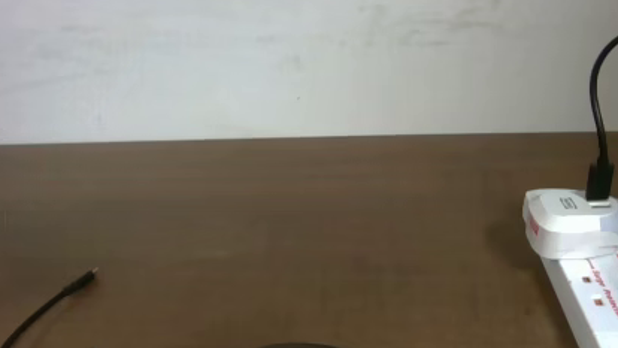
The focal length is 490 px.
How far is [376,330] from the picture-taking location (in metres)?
0.323

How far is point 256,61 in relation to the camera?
587 millimetres

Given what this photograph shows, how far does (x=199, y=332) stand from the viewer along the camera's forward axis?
338mm

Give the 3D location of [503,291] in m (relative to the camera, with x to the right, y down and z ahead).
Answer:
(0.143, 0.087, 0.343)

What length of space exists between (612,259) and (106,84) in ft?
1.888

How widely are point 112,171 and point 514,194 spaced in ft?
1.472

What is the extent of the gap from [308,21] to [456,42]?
0.170m

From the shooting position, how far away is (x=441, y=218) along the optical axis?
437mm

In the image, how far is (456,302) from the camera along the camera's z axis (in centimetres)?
33.8

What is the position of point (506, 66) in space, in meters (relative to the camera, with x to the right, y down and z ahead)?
(0.231, -0.125, 0.557)

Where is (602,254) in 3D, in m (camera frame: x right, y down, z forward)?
(0.207, 0.057, 0.323)

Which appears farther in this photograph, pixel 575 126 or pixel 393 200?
pixel 575 126

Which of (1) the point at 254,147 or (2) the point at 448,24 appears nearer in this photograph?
(2) the point at 448,24

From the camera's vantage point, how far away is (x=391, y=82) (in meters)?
0.581

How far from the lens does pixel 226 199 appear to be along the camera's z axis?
50.3 centimetres

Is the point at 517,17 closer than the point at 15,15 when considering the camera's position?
Yes

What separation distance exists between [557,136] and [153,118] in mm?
505

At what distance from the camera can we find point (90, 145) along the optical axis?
2.178ft

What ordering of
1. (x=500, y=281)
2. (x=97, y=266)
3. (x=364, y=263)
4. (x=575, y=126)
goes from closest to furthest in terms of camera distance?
(x=500, y=281) → (x=364, y=263) → (x=97, y=266) → (x=575, y=126)

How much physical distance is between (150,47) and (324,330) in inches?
16.43

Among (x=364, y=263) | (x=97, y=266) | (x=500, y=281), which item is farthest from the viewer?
(x=97, y=266)

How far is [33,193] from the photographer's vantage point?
1.808 ft

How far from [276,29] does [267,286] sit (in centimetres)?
31.6
